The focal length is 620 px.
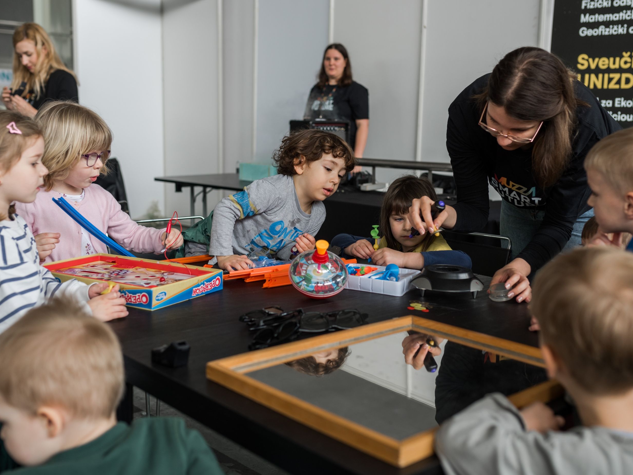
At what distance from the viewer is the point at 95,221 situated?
2.04 meters

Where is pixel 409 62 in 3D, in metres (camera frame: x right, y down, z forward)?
(0.75, -1.42, 5.03)

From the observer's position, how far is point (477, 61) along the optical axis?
180 inches

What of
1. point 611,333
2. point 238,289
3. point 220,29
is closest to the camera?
point 611,333

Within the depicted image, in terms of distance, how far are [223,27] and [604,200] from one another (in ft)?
19.7

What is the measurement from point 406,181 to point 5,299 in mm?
1521

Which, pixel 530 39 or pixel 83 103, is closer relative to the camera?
pixel 530 39

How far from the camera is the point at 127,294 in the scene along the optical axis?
4.59ft

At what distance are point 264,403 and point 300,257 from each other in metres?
0.69

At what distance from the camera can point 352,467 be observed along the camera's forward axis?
2.41 ft

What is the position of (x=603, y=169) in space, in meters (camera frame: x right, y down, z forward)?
(0.57, -0.13, 1.23)

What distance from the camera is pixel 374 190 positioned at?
12.9 ft

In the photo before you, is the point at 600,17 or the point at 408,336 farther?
the point at 600,17

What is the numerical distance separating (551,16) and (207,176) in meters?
2.79

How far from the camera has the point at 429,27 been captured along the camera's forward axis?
4.84 meters

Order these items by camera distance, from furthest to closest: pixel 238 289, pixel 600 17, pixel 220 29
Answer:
1. pixel 220 29
2. pixel 600 17
3. pixel 238 289

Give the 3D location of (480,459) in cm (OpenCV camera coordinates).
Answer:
(20, 27, 75)

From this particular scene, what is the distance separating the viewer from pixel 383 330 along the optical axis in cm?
126

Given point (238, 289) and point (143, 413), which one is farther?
point (143, 413)

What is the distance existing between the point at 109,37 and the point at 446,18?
399cm

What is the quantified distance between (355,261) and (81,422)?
3.56ft

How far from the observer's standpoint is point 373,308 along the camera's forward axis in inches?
56.6

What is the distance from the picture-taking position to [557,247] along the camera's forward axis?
1.81 metres
